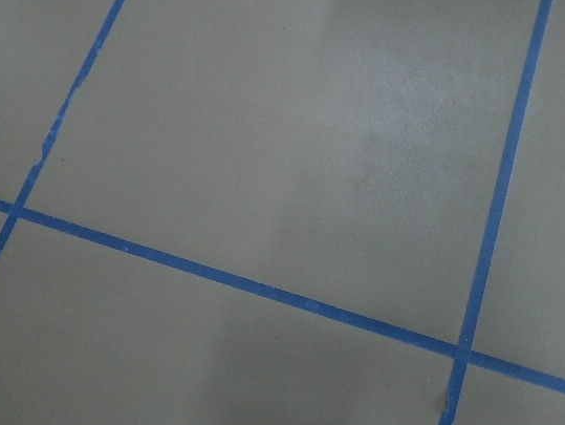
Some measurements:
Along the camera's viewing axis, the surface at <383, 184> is 41.3 cm out.
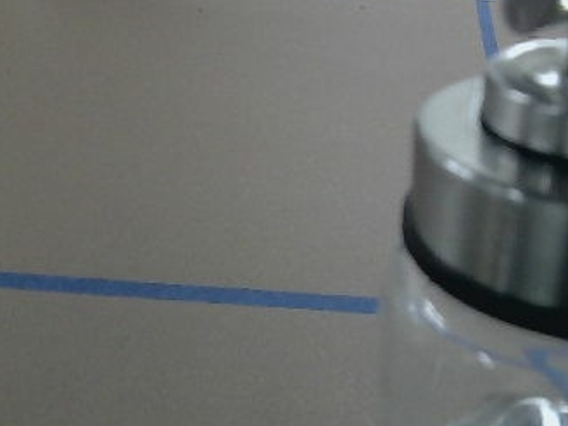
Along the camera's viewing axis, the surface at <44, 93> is 48.3 cm out.
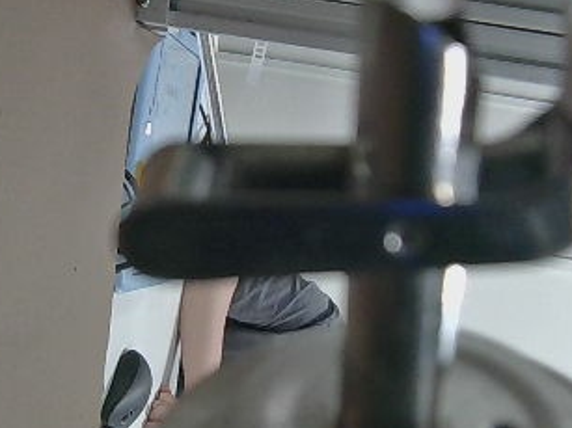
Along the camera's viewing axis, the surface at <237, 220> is 12.1 cm out.
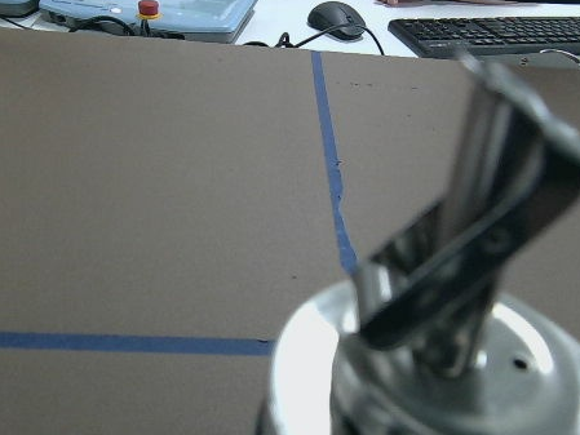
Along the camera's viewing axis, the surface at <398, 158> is 46.3 cm out.
